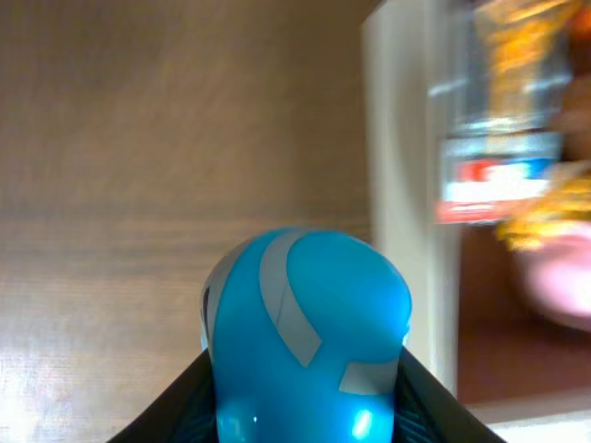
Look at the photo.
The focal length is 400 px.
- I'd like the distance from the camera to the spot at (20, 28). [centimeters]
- Around 21.1 cm.
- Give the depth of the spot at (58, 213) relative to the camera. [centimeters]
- It's roughly 23.0 cm from the lens.
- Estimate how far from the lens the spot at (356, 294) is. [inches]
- About 3.3 in.
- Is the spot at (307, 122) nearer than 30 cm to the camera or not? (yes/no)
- yes
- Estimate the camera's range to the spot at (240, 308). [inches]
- Roughly 3.2 in from the viewpoint.
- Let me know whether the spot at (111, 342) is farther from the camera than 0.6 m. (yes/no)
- no
